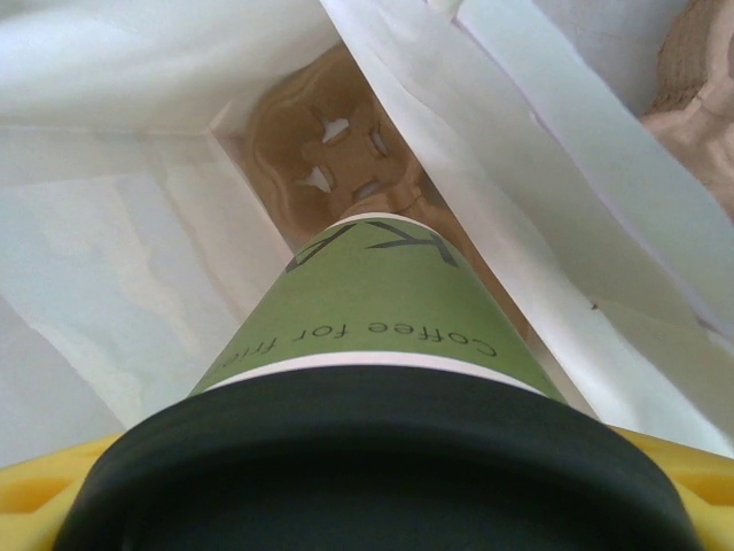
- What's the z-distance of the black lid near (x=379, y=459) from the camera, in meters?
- Approximately 0.054 meters
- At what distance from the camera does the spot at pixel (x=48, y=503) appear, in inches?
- Approximately 2.5 inches
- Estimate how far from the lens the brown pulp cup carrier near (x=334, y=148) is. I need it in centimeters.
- Approximately 31.2 centimeters
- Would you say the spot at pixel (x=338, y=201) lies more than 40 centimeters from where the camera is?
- No
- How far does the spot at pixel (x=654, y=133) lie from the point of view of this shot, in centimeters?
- Approximately 20.4 centimeters
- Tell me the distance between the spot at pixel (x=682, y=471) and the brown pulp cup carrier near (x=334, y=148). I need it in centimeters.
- Approximately 27.8 centimeters
